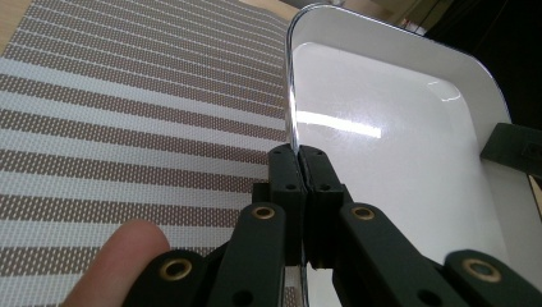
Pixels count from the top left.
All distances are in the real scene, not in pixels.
Measure point x=311, y=106 to point x=437, y=24, straight line.
=> Somewhere around 57.6 in.
closer to camera: point x=325, y=157 or point x=437, y=24?
=> Point x=325, y=157, it seems.
How far does the camera sit from point x=370, y=230?
=> Somewhere near 2.5 in.
What is the distance between the camera and point x=311, y=106?
=> It's roughly 6.3 in from the lens.
ok so point x=235, y=132 and point x=362, y=104, which one is further away from the camera in this shot
=> Looks like point x=235, y=132.
Q: distance between point x=235, y=132 and point x=362, y=104?
=> Estimated: 3.5 in.
Does point x=491, y=175 lie beyond 20 in of the camera?
=> nope
